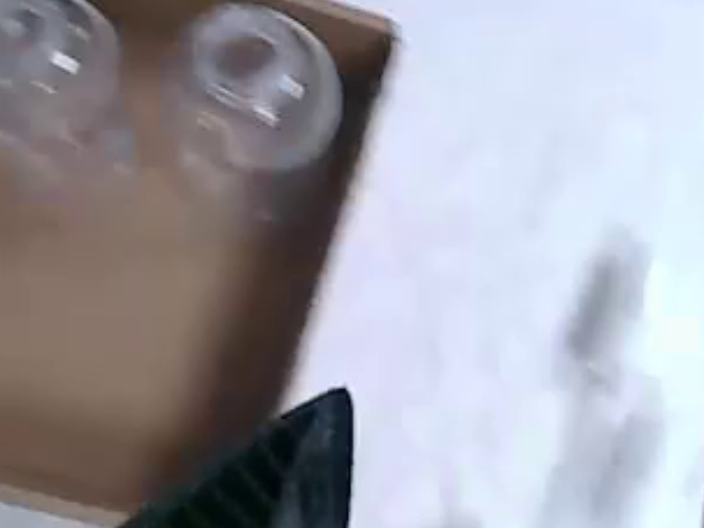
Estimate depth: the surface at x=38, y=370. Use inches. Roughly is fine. 13 inches
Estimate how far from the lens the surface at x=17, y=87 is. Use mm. 275 millimeters
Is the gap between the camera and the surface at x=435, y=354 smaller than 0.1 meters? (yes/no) no
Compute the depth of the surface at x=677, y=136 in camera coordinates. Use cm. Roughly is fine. 38 centimeters
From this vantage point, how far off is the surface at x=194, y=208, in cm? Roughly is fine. 35 centimeters
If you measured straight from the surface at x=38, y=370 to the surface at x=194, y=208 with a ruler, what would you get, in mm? 71 millimeters
